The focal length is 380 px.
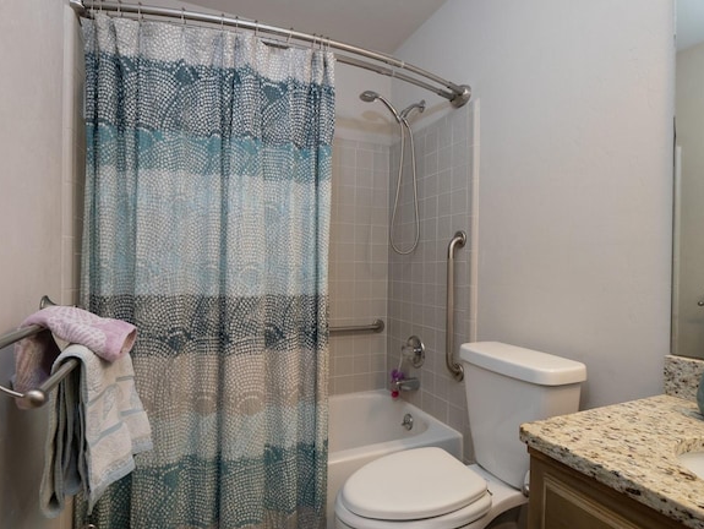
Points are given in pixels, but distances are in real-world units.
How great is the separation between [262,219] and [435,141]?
1.06 m

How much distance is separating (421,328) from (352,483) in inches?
39.7

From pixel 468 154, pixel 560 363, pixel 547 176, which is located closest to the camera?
pixel 560 363

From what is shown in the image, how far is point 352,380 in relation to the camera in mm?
2284

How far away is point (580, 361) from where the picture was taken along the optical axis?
1181 millimetres

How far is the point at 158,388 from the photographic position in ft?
4.09

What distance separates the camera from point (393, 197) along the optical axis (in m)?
2.36

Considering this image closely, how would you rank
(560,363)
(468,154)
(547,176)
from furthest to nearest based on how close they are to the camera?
(468,154)
(547,176)
(560,363)

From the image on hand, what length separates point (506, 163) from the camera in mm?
1503

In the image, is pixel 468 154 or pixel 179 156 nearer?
pixel 179 156

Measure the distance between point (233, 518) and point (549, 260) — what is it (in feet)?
4.60

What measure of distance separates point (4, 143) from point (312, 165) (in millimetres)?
857

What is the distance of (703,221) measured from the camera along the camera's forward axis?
0.92 metres

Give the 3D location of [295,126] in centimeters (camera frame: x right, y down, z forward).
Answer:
(-20, -50, 141)

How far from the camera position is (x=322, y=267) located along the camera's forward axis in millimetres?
1429

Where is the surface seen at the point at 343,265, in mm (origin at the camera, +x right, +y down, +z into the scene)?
(-48, 5, 2277)

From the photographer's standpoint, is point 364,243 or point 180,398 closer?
point 180,398

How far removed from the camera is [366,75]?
7.67 feet

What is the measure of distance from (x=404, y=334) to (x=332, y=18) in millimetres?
1728

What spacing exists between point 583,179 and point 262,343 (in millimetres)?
1195

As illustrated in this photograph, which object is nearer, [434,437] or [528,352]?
[528,352]

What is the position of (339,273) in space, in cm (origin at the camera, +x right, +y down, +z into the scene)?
(-7, 6, 227)

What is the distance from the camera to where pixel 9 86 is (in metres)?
0.79
